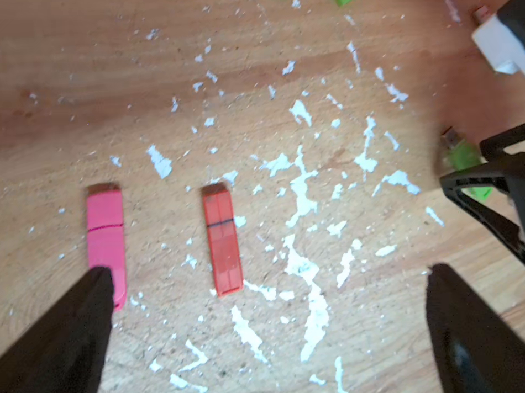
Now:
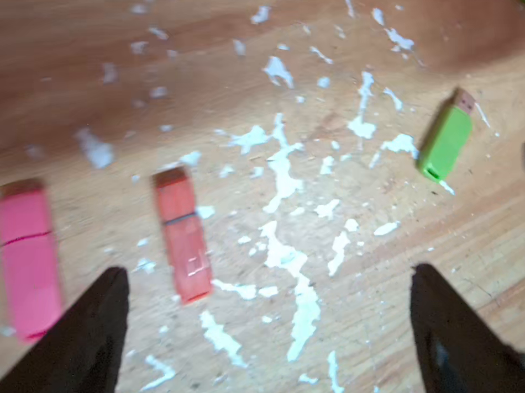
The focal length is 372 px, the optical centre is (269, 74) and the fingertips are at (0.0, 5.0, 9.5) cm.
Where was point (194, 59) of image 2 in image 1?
[237, 98]
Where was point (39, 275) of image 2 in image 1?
[112, 259]
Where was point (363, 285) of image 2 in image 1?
[366, 299]
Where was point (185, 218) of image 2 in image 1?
[224, 224]
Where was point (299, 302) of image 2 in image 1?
[312, 308]
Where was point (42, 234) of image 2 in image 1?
[117, 225]
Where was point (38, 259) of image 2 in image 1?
[113, 246]
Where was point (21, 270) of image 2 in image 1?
[99, 253]
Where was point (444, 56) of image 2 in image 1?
[433, 108]
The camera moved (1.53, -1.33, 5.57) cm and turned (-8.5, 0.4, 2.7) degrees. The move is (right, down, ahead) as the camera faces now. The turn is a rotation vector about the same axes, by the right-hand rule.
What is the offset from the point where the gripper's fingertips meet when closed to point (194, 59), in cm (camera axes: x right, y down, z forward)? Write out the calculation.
Same point in image 1: (237, 98)
Lens distortion: small
Corrected for the turn = (237, 98) rotated by (8.5, -0.4, -2.7) degrees = (234, 44)
Parallax in x = 234 - 194 = 40 px
Pixels from centre = 234 - 269 = -35 px
Depth = (focal length * move right - pixels from centre * move ahead) / parallax = (372 * 1.53 - (-35) * 5.57) / 40 = (569.16 - (-194.95)) / 40 = 764.11 / 40 = 19.1 cm
Right of the camera = (x - centre x) * depth / focal length = (194 - 269) * 19.1 / 372 = -3.9 cm
Down from the camera = (y - centre y) * depth / focal length = (59 - 74) * 19.1 / 372 = -0.8 cm
Offset = (right, down, depth) - fingertips = (-3.9, -0.8, 19.1) - (0.0, 5.0, 9.5) = (-3.9, -5.8, 9.6) cm
Between the fingers? no
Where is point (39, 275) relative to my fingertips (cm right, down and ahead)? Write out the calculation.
Same point in image 1: (112, 259)
Lens distortion: small
Corrected for the turn = (112, 259) rotated by (8.5, -0.4, -2.7) degrees = (126, 202)
Parallax in x = 126 - 39 = 87 px
Pixels from centre = 126 - 269 = -143 px
Depth = (focal length * move right - pixels from centre * move ahead) / parallax = (372 * 1.53 - (-143) * 5.57) / 87 = (569.16 - (-796.51)) / 87 = 1365.67 / 87 = 15.7 cm
Right of the camera: about -9.8 cm
Down from the camera: about 8.0 cm
Offset = (right, down, depth) - fingertips = (-9.8, 8.0, 15.7) - (0.0, 5.0, 9.5) = (-9.8, 3.0, 6.2) cm
Between the fingers? no
